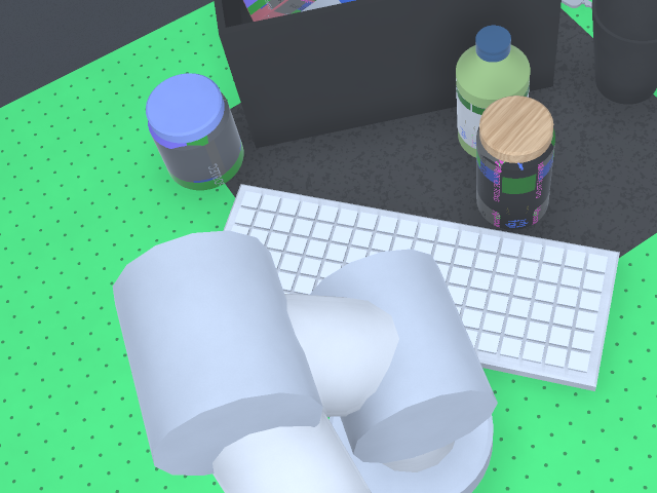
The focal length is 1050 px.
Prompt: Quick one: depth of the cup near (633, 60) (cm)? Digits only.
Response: 93.6

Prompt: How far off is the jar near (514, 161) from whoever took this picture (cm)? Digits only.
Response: 85.8

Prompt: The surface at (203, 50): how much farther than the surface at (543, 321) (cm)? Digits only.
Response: 21.6

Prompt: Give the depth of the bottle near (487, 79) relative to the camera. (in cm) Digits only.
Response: 90.6

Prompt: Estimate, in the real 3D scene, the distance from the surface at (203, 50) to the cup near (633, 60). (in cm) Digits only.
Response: 44.3

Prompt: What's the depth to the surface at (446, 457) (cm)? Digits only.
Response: 82.5

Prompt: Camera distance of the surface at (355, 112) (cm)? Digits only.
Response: 101.4

